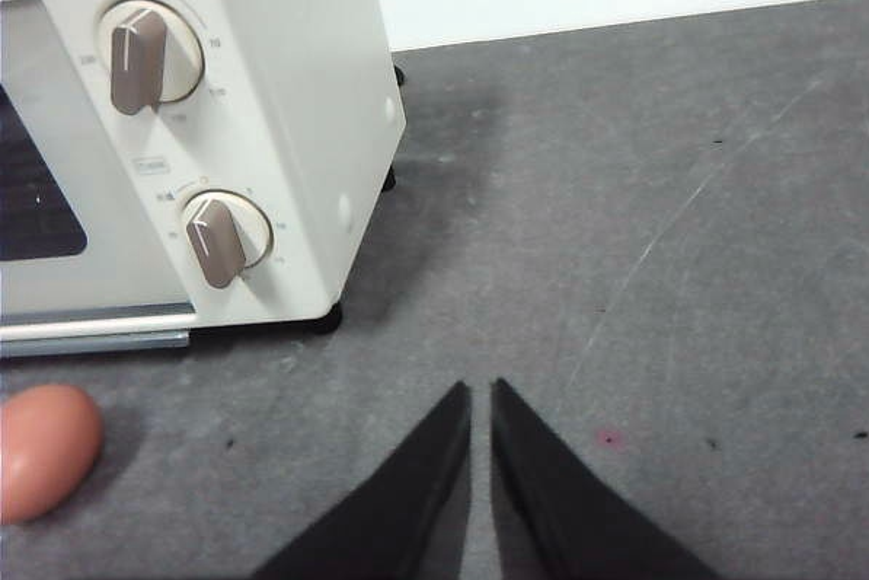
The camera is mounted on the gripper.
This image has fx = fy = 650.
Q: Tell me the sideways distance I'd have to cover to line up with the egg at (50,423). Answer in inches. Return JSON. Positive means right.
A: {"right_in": -6.6}
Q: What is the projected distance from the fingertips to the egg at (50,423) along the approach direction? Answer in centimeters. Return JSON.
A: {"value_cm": 11.0}
